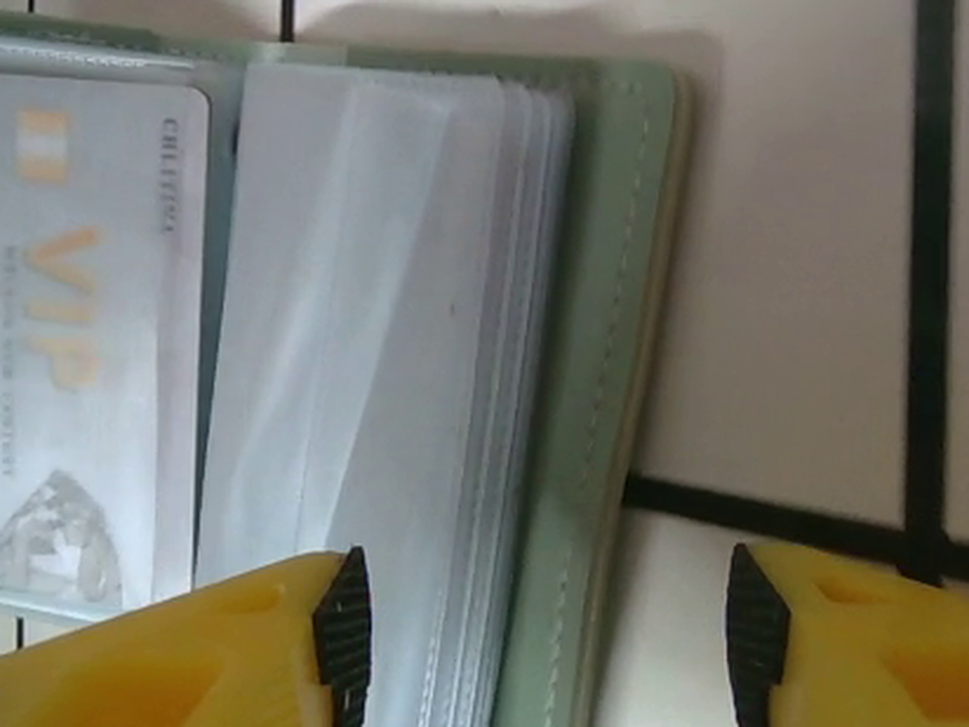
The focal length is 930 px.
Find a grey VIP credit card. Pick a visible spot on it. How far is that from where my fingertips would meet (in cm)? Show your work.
Where the fingertips would meet: at (548, 597), depth ≈ 9.3 cm
Grey VIP credit card: at (45, 208), depth ≈ 14.6 cm
Forward = object depth - fingertip depth = 14.6 - 9.3 = 5.3 cm
Right of the fingertips ≈ -7.8 cm
Down from the fingertips ≈ -4.2 cm
Distance = √(forward² + right² + down²) = √(5.3² + (-7.8)² + (-4.2)²) = 10.3 cm
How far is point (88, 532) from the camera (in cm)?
15.2
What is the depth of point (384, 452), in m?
0.118
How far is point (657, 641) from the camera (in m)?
0.104
